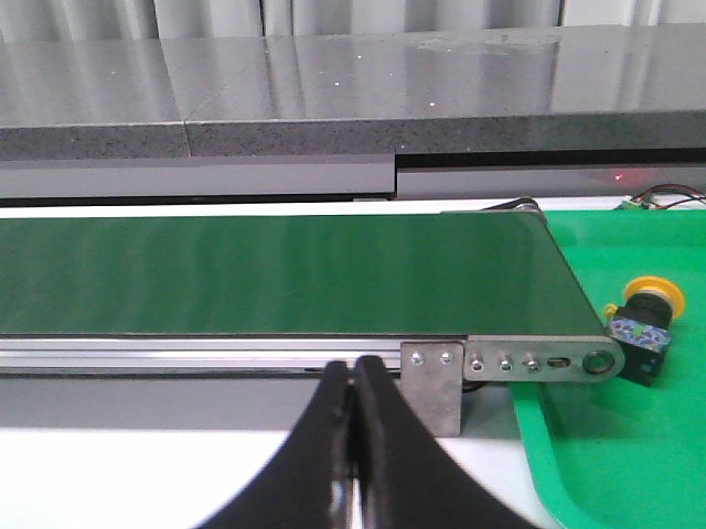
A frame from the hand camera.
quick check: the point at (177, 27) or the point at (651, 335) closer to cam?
point at (651, 335)
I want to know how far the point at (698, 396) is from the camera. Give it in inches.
13.2
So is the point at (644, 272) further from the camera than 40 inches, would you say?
No.
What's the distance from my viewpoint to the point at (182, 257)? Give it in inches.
14.8
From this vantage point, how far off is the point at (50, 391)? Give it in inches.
14.4
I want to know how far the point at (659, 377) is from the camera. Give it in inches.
13.8
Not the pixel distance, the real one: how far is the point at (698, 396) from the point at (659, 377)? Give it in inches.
0.9
